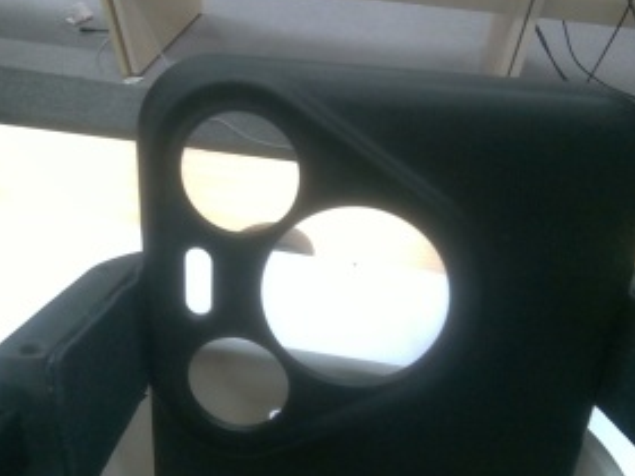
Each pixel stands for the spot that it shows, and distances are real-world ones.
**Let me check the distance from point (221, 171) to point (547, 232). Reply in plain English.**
Measured point to point, point (221, 171) and point (547, 232) are 26.3 centimetres apart.

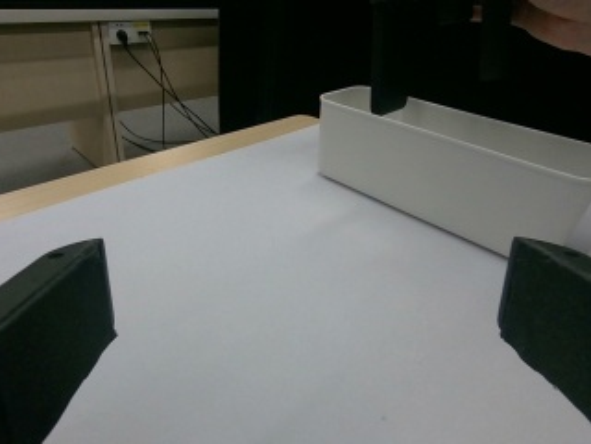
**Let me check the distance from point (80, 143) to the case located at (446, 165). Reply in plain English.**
Measured point to point, point (80, 143) and the case located at (446, 165) are 202.6 centimetres apart.

